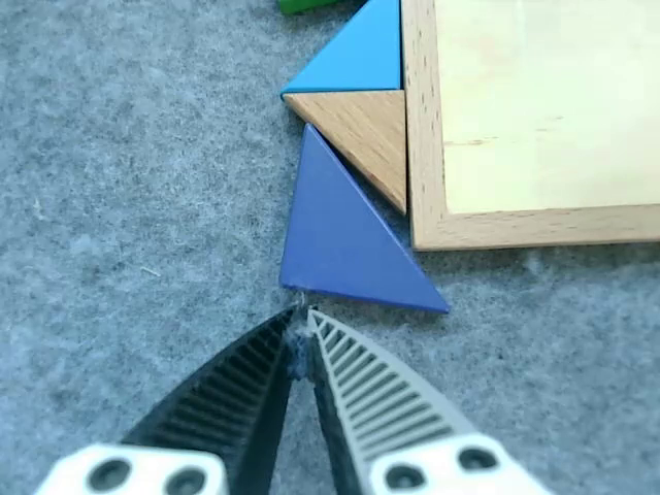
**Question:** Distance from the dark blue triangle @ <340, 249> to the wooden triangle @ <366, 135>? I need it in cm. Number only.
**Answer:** 3.1

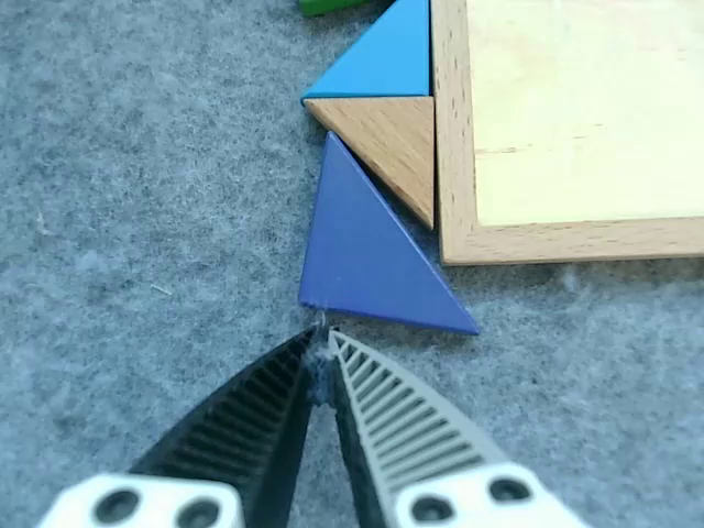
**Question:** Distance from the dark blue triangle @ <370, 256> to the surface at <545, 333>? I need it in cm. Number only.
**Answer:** 4.9

